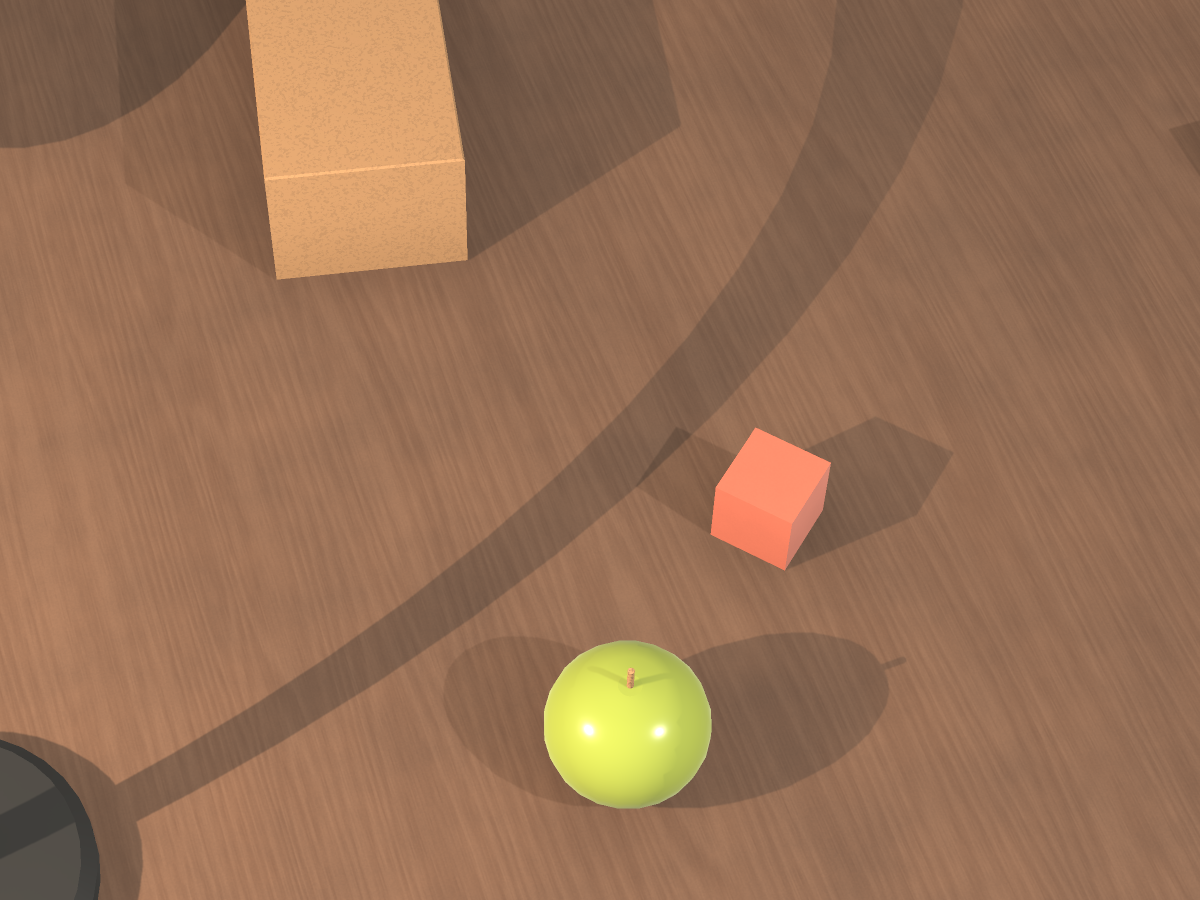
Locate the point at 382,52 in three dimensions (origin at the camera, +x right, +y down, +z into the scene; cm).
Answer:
(-9.0, -16.4, 105.4)

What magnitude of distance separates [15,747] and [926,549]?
0.352 meters

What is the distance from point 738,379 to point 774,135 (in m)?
0.135

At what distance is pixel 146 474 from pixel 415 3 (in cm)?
23.0

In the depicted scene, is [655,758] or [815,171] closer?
[655,758]

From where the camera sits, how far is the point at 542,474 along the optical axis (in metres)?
1.012

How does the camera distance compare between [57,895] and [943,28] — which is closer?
[57,895]

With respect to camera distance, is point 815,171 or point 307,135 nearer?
point 307,135

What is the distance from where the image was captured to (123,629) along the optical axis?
3.169ft

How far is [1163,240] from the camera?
1.089m

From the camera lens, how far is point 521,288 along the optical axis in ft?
3.496

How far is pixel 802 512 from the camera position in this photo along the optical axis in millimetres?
970

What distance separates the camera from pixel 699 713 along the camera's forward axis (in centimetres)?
90.1

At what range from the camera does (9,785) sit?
35.70 inches

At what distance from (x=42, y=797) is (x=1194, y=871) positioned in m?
0.412

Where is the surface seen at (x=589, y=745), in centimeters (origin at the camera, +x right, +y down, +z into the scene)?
(-0.4, 10.3, 89.0)

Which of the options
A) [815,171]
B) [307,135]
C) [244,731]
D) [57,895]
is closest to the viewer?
[57,895]

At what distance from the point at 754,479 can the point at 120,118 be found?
0.341 metres

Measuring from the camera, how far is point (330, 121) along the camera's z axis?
40.59 inches

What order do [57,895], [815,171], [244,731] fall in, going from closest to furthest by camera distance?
[57,895] → [244,731] → [815,171]

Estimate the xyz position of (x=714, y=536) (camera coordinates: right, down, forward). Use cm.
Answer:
(4.5, 3.4, 99.7)

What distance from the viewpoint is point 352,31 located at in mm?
1060

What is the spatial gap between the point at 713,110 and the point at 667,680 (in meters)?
0.326
